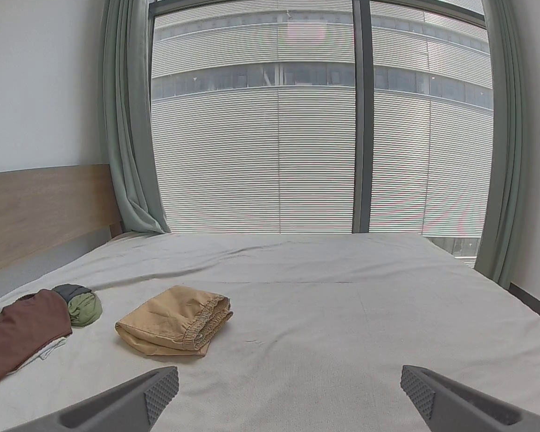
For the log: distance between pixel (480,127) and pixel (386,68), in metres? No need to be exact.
approx 0.7 metres
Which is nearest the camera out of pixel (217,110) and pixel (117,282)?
The closer one is pixel (117,282).
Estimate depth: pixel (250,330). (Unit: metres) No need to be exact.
I'd say 0.5 metres.
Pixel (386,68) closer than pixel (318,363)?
no
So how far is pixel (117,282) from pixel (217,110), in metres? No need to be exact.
Close to 1.2 metres.
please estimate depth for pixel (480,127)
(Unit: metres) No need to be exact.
About 1.2 metres.
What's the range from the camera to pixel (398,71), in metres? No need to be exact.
The depth is 1.3 metres.
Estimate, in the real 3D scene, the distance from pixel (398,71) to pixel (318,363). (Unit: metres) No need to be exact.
About 1.6 metres.
